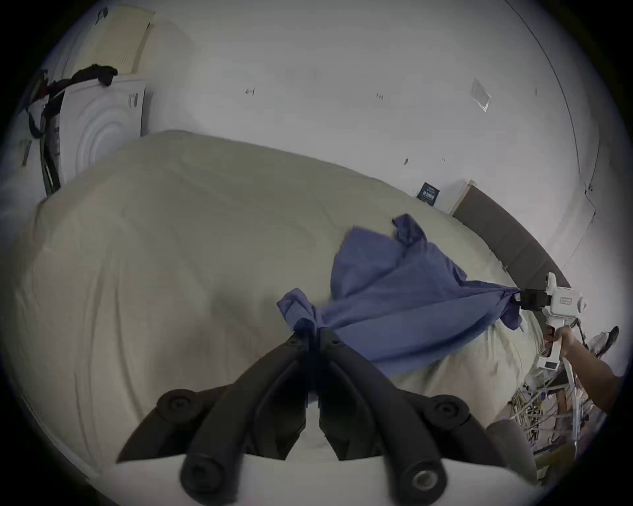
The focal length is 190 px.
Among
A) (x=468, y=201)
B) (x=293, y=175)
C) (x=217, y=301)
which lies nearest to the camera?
(x=217, y=301)

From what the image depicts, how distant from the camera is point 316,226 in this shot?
361mm

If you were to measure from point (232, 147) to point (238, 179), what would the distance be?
37.9 centimetres

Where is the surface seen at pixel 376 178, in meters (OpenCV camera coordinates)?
(0.371, -0.470, 1.059)

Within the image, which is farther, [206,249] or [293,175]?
[293,175]

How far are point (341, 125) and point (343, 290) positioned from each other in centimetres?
94.0

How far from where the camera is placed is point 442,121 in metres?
0.801

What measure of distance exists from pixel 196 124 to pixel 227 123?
18.6 centimetres

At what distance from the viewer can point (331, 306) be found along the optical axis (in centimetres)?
22.9

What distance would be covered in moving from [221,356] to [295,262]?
0.162 metres

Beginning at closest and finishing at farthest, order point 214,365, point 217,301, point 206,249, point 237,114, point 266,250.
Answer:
point 214,365 → point 217,301 → point 206,249 → point 266,250 → point 237,114

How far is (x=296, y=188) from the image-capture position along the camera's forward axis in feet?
1.565

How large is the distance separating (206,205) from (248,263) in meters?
0.159

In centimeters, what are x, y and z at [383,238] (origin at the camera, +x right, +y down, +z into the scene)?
(14.6, -3.5, 39.4)

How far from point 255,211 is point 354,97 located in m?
0.892

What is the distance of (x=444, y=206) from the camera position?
48.69 inches

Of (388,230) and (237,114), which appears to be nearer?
(388,230)

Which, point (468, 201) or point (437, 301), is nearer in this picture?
point (437, 301)

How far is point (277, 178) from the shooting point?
0.495 metres

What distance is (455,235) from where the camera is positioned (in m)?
0.772

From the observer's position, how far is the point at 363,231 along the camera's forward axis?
38.6 centimetres

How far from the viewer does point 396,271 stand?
0.324 m

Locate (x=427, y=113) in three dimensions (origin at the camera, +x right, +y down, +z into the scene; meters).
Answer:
(0.662, -0.838, 0.777)
